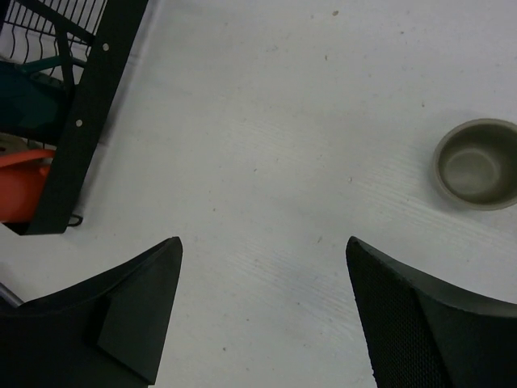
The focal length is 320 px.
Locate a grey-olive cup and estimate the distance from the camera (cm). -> (477, 164), 26.2 cm
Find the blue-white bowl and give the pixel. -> Not found.
